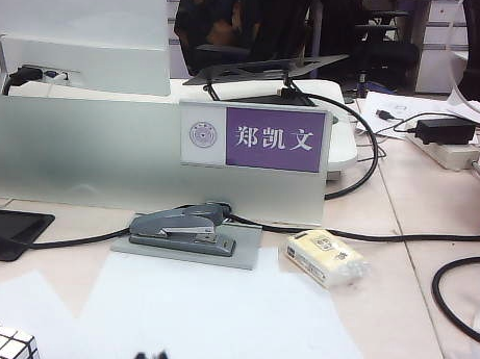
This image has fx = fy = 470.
### With pixel columns counted from the left edge, is the small wrapped packet at pixel column 326, row 258's column minus the centre column negative or positive?
positive

### From which side of the photo should a sideways-moving cover start so that the small wrapped packet at pixel column 326, row 258 stays visible longer than the stapler, left or right?
left

